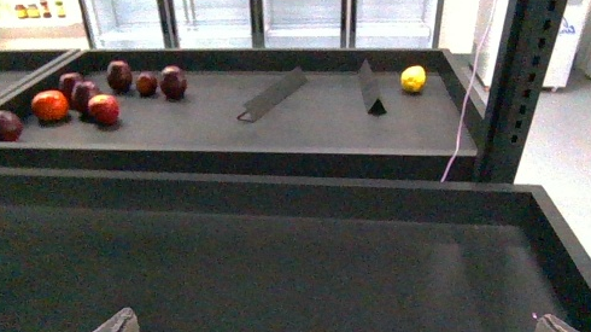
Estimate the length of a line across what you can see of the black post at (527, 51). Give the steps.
Actual size ≈ 7.3 cm
Edge pixels: (501, 43), (549, 58)
Size in the image = sqrt((549 - 501)^2 + (58 - 43)^2) = 50 px
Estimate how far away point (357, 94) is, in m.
1.38
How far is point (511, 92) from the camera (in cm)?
75.0
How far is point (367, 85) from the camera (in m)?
1.38
